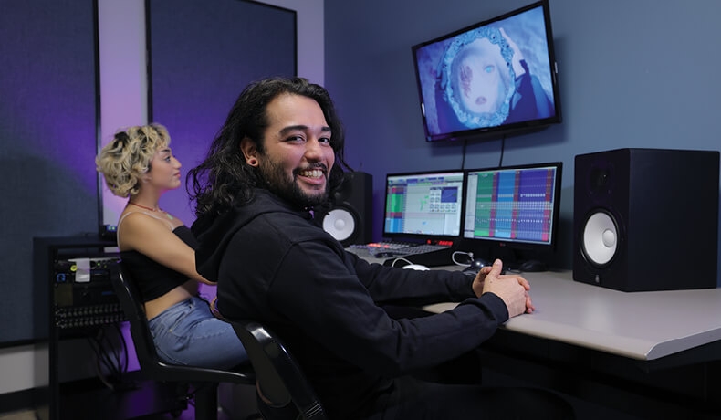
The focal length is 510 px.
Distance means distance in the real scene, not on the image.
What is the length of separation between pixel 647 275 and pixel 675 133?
528 millimetres

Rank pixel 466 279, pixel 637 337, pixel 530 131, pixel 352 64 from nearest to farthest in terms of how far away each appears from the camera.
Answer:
1. pixel 637 337
2. pixel 466 279
3. pixel 530 131
4. pixel 352 64

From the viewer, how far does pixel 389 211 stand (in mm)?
2508

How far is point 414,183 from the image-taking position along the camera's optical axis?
7.83 feet

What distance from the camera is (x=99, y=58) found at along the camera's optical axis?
268 centimetres

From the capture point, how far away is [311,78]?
3389 mm

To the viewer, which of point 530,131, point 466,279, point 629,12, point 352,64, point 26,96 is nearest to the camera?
point 466,279

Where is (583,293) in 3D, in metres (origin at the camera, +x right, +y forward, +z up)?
(0.61, 1.41, -0.23)

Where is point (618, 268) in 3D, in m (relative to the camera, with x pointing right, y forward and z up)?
(0.71, 1.41, -0.16)

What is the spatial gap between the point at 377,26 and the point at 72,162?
1776 millimetres

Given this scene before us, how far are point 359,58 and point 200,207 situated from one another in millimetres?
2149

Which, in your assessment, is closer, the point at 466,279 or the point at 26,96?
the point at 466,279

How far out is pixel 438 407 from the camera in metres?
1.11

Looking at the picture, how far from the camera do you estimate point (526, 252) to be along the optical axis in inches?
80.0

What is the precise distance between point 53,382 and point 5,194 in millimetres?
951

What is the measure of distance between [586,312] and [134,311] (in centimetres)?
125

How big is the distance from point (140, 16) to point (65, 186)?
1008 mm

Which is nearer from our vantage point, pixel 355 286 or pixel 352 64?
pixel 355 286

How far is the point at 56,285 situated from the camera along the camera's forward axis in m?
2.18

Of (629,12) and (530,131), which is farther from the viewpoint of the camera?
(530,131)

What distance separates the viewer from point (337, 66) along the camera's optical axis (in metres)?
3.30

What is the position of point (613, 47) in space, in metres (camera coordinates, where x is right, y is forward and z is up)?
(0.89, 1.79, 0.57)

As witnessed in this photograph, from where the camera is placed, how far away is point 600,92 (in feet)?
6.01
